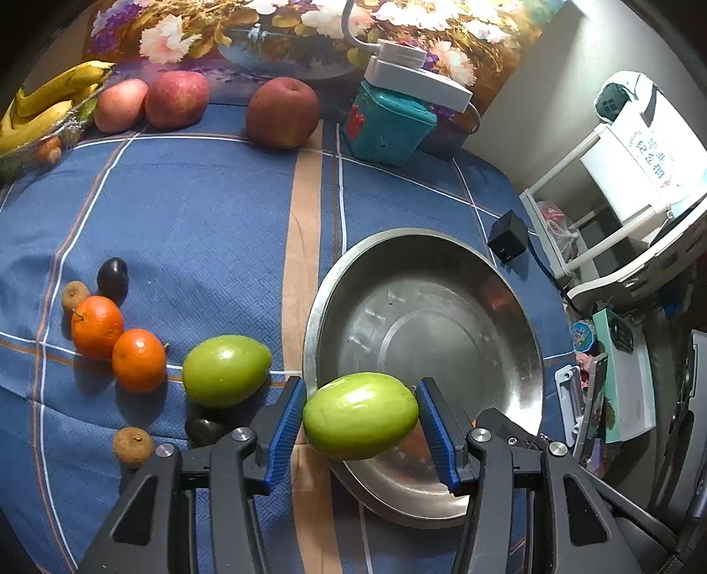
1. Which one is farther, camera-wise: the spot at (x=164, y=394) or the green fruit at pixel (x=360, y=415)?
the spot at (x=164, y=394)
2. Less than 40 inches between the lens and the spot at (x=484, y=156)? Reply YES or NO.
YES
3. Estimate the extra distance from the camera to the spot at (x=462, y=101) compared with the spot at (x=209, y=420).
3.8 inches
